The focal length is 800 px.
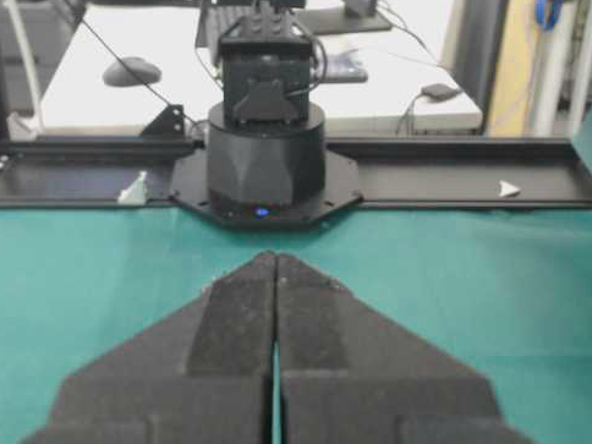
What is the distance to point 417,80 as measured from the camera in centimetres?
124.2

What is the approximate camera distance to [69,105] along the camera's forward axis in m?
1.113

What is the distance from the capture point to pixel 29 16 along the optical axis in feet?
9.864

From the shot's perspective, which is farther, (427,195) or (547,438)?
(427,195)

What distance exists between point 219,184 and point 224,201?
0.82 inches

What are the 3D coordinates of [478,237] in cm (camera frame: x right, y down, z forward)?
(18.0, 1.6, 78.7)

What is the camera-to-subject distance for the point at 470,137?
38.90 inches

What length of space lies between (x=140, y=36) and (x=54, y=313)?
2.885 feet

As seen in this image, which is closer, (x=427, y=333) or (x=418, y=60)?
(x=427, y=333)

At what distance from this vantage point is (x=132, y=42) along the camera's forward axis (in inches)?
55.04

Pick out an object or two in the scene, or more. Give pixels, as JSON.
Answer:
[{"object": "dark mouse", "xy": [132, 69]}]

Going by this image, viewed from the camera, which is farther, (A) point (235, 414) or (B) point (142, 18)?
(B) point (142, 18)

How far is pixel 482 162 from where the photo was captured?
0.955m

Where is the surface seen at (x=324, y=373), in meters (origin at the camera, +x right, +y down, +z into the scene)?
(0.004, 0.019, 0.098)

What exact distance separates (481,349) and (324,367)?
0.553 m

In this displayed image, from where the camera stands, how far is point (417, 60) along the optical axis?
133.3cm

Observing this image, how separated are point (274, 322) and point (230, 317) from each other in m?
0.019

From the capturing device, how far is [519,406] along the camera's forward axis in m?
0.568
